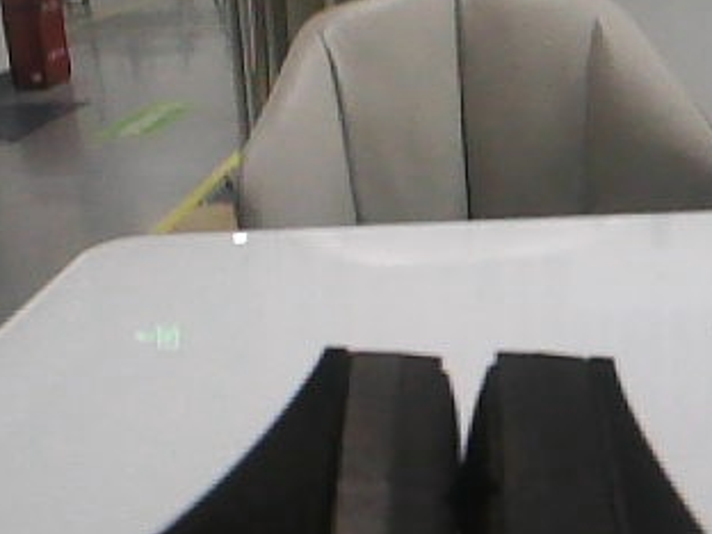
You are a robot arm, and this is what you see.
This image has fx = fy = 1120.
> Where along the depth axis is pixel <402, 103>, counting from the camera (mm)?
Pixel <402, 103> sits about 1155 mm away.
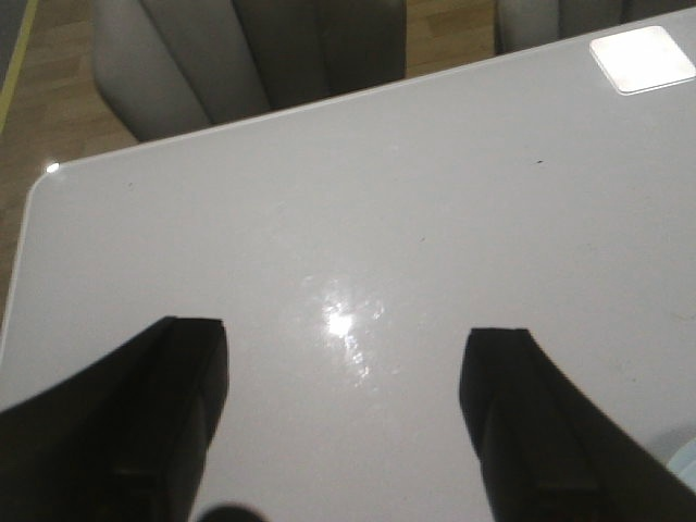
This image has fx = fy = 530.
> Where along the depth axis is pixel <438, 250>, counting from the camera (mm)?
Pixel <438, 250> sits about 555 mm away.
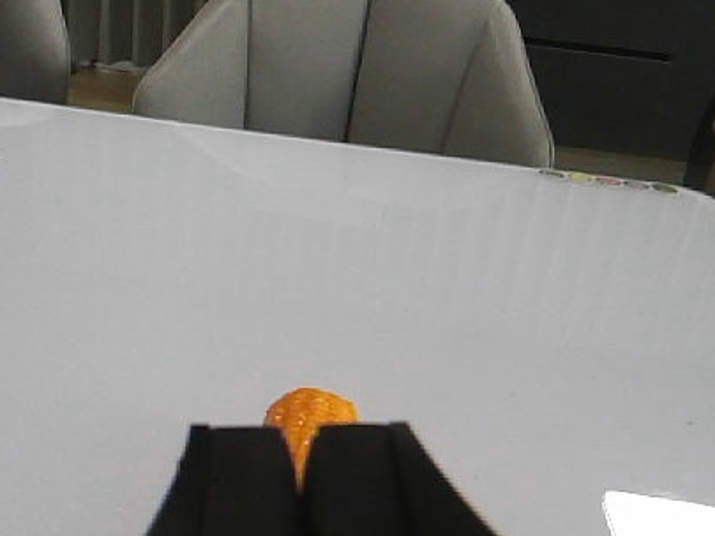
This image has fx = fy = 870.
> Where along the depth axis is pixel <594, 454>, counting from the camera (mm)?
Pixel <594, 454> sits about 466 mm away.
